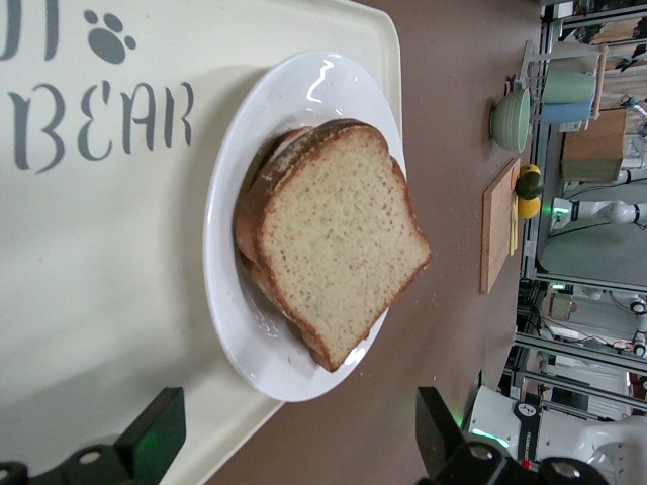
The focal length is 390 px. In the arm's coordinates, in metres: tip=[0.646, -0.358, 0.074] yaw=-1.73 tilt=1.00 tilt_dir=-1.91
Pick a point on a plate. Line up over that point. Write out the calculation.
Plate: pixel (265, 349)
Spot straight below the gripper: (182, 347)
Gap right in the picture ~ 0.037 m
Gap up in the picture ~ -0.011 m
Picture right, in the arm's axes = (cos(yaw), sin(yaw)) = (cos(-1.73), sin(-1.73)) = (-0.159, -0.987)
Picture up, in the arm's axes = (-sin(yaw), cos(yaw)) = (0.987, -0.159)
Move = gap right * picture right + gap up * picture up = 0.037 * (-0.159, -0.987) + (-0.011) * (0.987, -0.159) = (-0.017, -0.035) m
New position = tip + move = (0.646, -0.358) + (-0.017, -0.035) = (0.629, -0.393) m
Distance to move = sqrt((-0.017)**2 + (-0.035)**2) = 0.039 m
Lined up to begin with (within 0.02 m)? 0.039 >= 0.02, so no
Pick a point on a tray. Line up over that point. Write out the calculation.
Tray: pixel (102, 263)
Spot straight below the gripper: (182, 347)
Gap right in the picture ~ -0.033 m
Gap up in the picture ~ 0.054 m
Picture right, in the arm's axes = (cos(yaw), sin(yaw)) = (cos(-1.73), sin(-1.73)) = (-0.159, -0.987)
Picture up, in the arm's axes = (-sin(yaw), cos(yaw)) = (0.987, -0.159)
Move = gap right * picture right + gap up * picture up = -0.033 * (-0.159, -0.987) + 0.054 * (0.987, -0.159) = (0.059, 0.024) m
New position = tip + move = (0.646, -0.358) + (0.059, 0.024) = (0.705, -0.334) m
Distance to move = sqrt(0.059**2 + 0.024**2) = 0.064 m
Lined up to begin with (within 0.02 m)? 0.064 >= 0.02, so no
